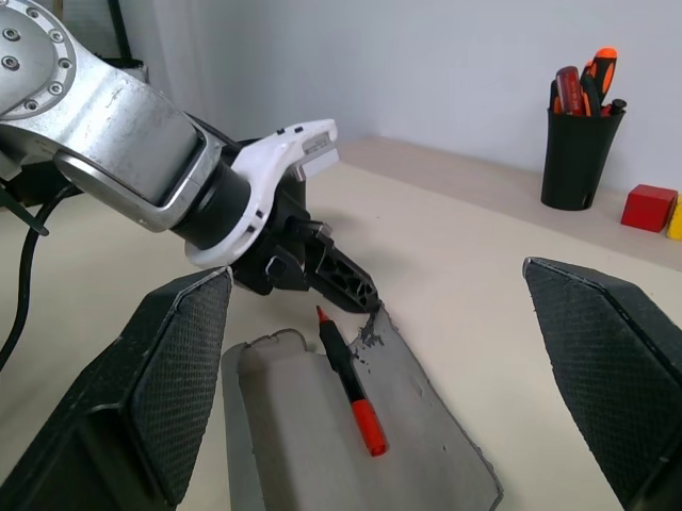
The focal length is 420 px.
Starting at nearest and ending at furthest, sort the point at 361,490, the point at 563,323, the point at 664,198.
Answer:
the point at 563,323, the point at 361,490, the point at 664,198

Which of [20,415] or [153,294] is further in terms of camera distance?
[20,415]

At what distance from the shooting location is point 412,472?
0.711 ft

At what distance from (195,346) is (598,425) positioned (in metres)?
0.073

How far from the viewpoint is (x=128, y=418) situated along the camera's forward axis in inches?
2.25

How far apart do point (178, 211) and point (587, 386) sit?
0.186 meters

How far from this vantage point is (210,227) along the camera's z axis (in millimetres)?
224

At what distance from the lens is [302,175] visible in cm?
27.8

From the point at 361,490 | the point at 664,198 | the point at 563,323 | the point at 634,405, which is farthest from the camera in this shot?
the point at 664,198

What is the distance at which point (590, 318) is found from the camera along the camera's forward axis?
0.075 metres

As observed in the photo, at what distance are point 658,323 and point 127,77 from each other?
0.212 meters

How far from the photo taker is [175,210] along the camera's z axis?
0.206m

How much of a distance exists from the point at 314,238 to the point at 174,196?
0.280 ft

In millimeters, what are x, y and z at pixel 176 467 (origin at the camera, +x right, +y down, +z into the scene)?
(-26, 34, 68)

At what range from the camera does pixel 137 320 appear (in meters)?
0.070

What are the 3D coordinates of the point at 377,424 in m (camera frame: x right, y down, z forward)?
(0.024, 0.095, 0.239)

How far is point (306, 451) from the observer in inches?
9.11

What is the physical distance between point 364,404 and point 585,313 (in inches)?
7.49

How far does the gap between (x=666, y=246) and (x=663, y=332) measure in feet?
1.544

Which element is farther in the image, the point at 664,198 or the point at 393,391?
the point at 664,198

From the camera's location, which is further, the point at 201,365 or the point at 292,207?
the point at 292,207

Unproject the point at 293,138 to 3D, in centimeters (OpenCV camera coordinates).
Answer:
(-2.5, -7.1, 25.2)

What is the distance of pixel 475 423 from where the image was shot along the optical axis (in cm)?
24.2
